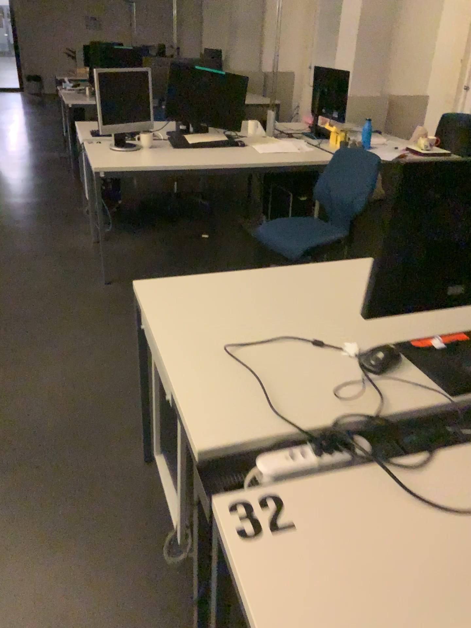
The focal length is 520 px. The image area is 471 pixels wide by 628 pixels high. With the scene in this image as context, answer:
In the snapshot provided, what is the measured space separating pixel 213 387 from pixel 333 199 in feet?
7.48

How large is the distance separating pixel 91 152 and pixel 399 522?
3.09 meters

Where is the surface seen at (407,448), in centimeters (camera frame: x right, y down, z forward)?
(35, 29, 107)

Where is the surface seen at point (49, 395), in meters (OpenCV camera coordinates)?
(-0.81, 0.38, 2.30)

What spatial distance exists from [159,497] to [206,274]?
0.75m

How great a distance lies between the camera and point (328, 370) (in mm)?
1246

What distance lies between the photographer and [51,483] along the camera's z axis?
1851 millimetres

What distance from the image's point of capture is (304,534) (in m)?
0.83

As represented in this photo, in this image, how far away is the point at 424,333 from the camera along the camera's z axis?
141 centimetres

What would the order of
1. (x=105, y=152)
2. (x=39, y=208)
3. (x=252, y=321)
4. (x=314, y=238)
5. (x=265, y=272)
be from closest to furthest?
(x=252, y=321) → (x=265, y=272) → (x=314, y=238) → (x=105, y=152) → (x=39, y=208)

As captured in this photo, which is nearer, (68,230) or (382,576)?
(382,576)

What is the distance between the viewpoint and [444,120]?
394 cm

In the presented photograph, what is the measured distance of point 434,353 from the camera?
1.31 metres

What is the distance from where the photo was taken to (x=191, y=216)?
455cm

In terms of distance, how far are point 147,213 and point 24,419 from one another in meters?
2.67

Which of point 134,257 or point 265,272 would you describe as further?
point 134,257

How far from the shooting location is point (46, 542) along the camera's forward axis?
164 cm

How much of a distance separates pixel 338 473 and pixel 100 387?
5.27 ft

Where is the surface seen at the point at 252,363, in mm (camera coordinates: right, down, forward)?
(44, 134, 1259)

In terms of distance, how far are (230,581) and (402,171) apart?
799 mm

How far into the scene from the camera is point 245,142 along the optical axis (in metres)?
3.79

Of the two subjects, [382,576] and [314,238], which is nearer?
[382,576]

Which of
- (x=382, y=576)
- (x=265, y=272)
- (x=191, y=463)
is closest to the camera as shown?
(x=382, y=576)
